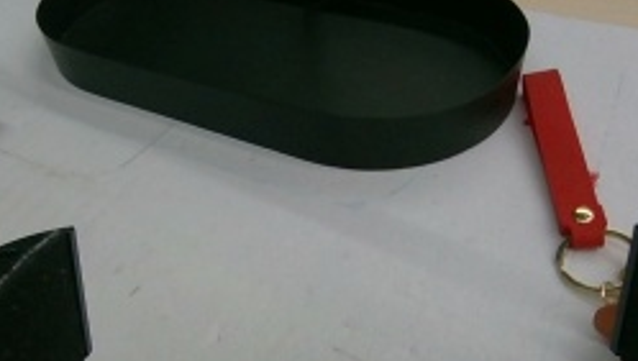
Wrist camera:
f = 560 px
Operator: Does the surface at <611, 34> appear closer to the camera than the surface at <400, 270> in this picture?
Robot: no
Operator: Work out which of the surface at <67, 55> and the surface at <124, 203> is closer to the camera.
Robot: The surface at <124, 203> is closest.
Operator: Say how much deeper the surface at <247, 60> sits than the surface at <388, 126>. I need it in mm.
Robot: Estimated 92 mm.
